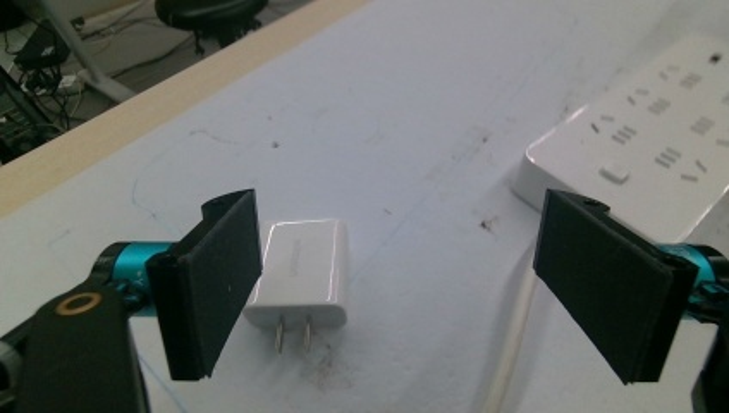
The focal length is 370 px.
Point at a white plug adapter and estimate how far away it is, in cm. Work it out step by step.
Position in the image: (303, 272)
Edge pixels: (294, 222), (294, 326)
Size in the image = 326 − 222 = 104 px
True size ≈ 5.1 cm
Distance = focal length × true size ÷ size in the image = 370 × 5.1 ÷ 104 = 18.1 cm
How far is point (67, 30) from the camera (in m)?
1.374
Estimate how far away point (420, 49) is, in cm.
34.5
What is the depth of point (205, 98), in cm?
32.3
